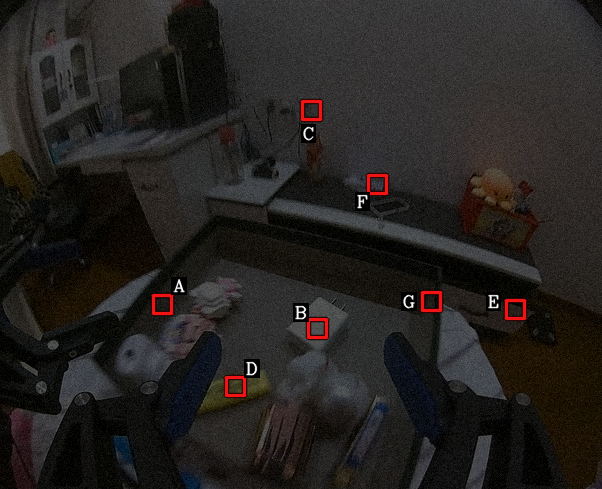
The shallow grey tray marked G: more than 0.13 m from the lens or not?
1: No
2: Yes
2

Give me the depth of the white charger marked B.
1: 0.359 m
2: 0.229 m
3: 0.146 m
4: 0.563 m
2

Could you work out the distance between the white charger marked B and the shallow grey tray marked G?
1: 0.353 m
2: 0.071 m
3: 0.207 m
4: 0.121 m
4

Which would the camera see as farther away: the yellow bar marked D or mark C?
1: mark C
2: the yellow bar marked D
1

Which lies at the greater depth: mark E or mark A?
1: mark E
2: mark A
1

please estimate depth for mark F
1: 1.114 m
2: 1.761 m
1

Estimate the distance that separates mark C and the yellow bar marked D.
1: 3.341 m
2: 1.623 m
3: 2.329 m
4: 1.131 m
4

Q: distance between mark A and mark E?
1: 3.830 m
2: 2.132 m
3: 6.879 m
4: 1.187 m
4

